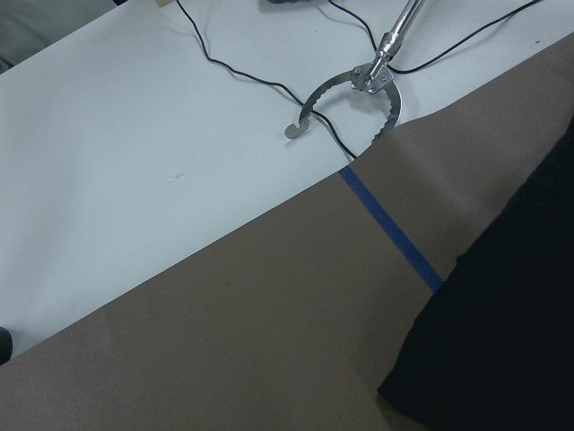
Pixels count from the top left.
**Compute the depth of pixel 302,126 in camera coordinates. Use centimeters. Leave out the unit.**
51.2

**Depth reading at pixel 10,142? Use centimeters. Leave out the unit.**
68.1

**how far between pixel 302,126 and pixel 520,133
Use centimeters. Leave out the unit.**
25.4

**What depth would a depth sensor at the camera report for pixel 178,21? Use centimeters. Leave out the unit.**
73.0

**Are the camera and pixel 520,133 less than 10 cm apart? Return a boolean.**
False

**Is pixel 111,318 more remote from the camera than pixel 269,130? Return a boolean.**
False

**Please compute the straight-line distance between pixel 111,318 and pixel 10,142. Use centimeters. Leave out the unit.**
50.6

